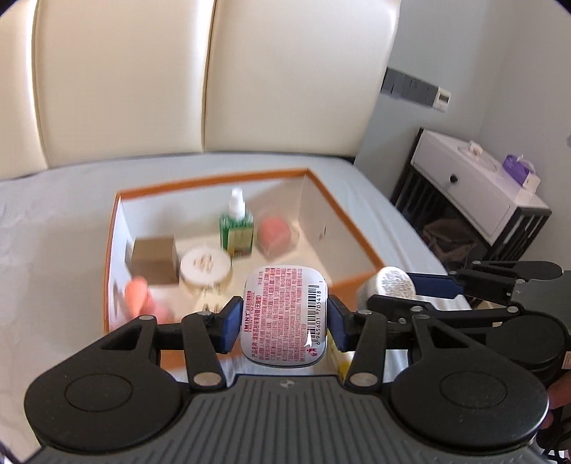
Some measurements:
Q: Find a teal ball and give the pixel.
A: I can't see the teal ball here.
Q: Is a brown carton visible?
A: yes
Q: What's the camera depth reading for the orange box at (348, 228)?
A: 33.0cm, roughly.
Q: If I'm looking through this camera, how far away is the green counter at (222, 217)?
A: There isn't a green counter in this view.
